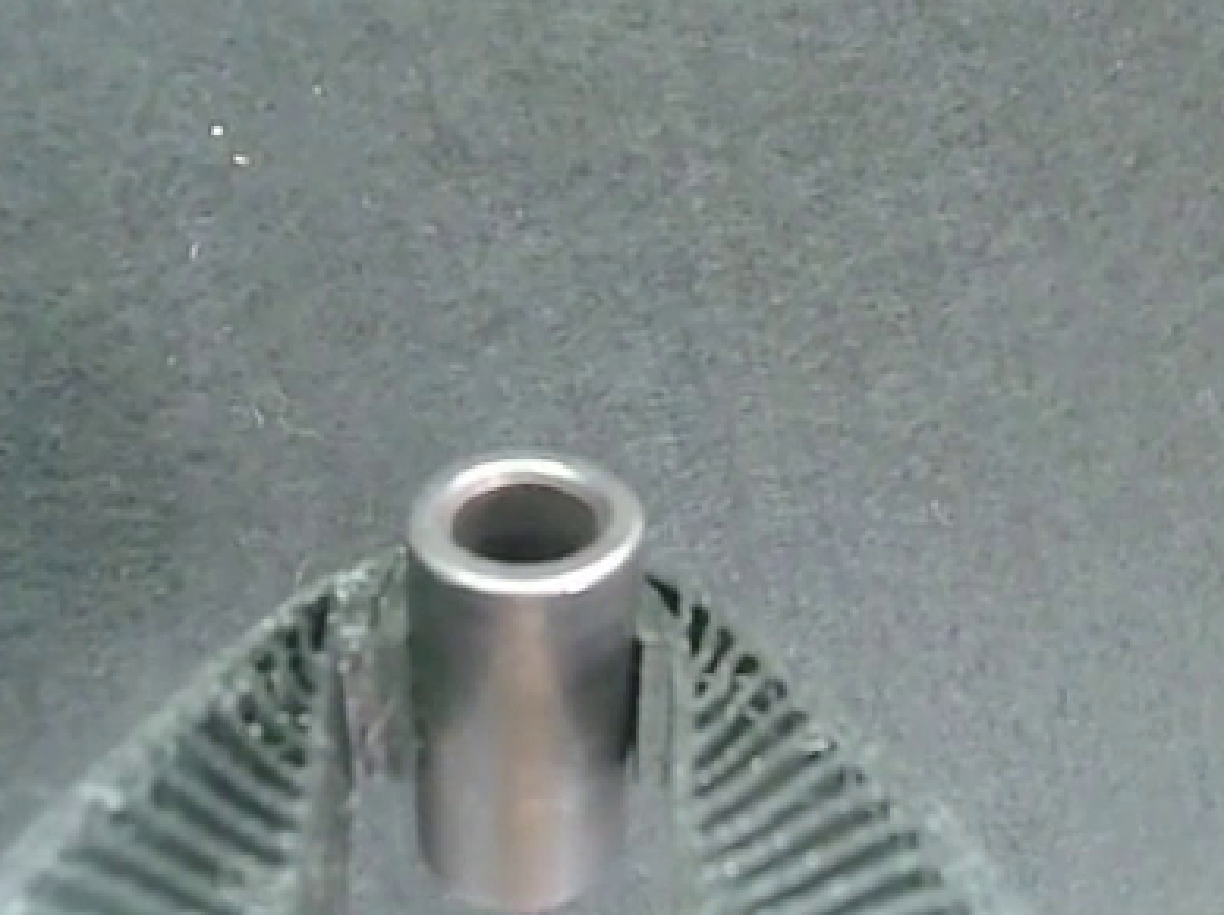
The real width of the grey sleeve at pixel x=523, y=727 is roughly 1.9 cm.
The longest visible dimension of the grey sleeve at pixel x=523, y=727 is 4.0 cm.
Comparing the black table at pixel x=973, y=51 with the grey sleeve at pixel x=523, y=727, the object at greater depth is the black table.
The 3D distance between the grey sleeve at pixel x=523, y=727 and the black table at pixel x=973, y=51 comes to 13.7 cm.
